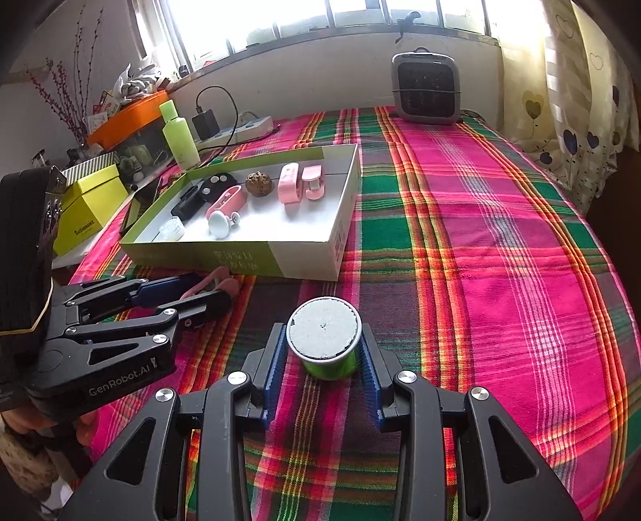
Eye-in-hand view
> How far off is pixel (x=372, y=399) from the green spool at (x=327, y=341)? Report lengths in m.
0.034 m
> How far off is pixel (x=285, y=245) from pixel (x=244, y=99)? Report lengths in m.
0.629 m
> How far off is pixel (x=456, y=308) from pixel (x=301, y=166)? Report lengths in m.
0.208 m
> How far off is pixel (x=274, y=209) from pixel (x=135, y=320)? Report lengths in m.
0.166 m
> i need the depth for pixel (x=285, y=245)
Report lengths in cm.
14.5 cm
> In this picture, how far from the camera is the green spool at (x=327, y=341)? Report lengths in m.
0.103 m
